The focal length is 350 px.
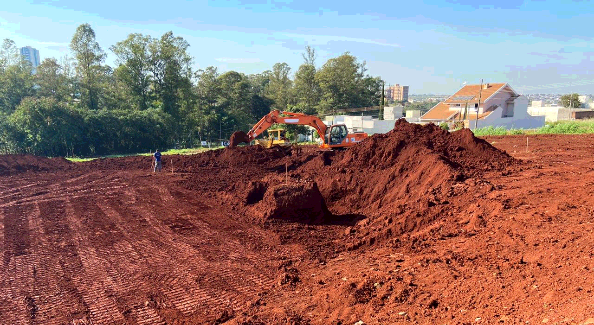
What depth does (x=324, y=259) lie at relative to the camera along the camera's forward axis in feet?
25.6

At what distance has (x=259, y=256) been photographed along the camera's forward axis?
8117mm

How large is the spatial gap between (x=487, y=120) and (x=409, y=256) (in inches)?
1571

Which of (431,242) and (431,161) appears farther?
(431,161)

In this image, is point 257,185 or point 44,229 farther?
point 257,185

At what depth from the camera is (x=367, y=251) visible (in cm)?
794

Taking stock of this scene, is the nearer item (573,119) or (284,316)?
(284,316)

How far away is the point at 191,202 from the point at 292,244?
569 cm

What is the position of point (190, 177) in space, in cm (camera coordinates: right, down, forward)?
(-537, 77, 1747)

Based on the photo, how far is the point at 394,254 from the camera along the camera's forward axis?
7.37 meters

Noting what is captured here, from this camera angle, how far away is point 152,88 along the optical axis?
42.1 meters

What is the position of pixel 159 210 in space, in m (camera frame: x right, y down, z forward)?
(-4.70, 1.66, 11.88)

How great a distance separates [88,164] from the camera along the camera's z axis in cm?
2139

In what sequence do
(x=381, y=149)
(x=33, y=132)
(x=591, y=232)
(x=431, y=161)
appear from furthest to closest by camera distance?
(x=33, y=132), (x=381, y=149), (x=431, y=161), (x=591, y=232)

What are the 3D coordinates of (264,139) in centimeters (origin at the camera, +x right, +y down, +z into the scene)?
(-243, -172, 2575)

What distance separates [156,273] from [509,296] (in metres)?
6.45

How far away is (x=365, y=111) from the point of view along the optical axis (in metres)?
61.6

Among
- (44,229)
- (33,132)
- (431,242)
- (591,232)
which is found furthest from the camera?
(33,132)

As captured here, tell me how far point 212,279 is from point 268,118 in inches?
601

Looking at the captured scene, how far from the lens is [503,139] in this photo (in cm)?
2597

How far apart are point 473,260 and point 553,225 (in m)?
1.96

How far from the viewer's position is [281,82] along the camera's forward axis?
68438 mm

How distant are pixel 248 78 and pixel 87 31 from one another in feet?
125
